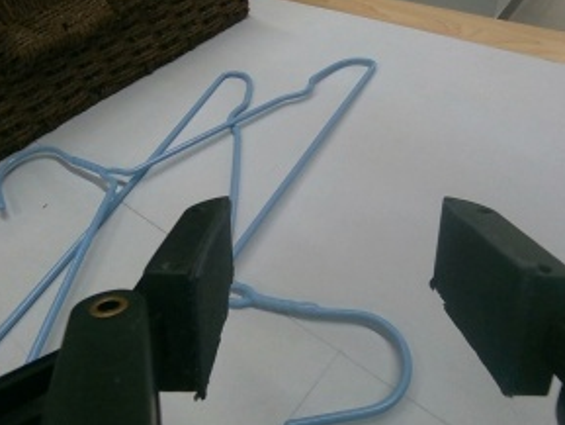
Taking the hook @ (405, 365) as the reference, the spot at pixel (423, 93) is farther away by 13.6 cm.
The spot at pixel (499, 222) appears at a camera distance of 8.6 cm.
The spot at pixel (522, 404) has a depth from the camera of 16.9 cm.
Weighing the spot at pixel (524, 46) against the spot at pixel (75, 71) for camera distance, the nearer is the spot at pixel (75, 71).
The spot at pixel (194, 290) is at a depth of 7.2 cm.
The spot at pixel (499, 222) and the spot at pixel (358, 140) sit about 21.3 cm from each other.
